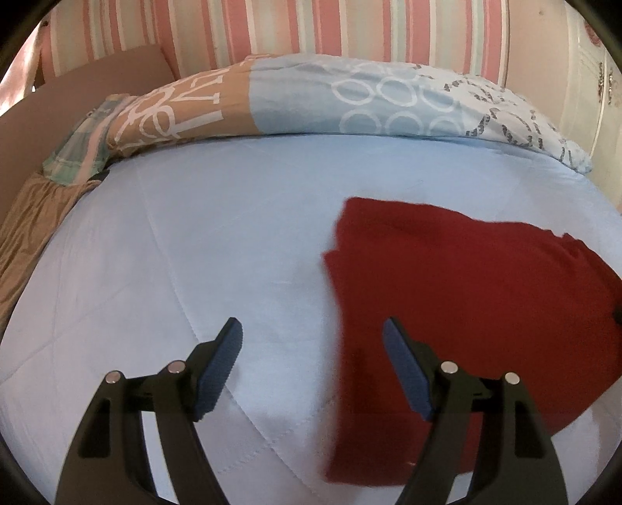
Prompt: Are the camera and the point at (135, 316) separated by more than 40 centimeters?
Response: Nope.

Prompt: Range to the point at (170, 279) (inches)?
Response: 9.4 inches.

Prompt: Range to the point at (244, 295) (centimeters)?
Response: 22.0 centimeters.

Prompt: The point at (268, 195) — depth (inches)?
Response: 13.1 inches.

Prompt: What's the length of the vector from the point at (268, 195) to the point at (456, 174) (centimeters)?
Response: 32.7 centimeters.

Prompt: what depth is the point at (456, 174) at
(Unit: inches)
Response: 13.9 inches.

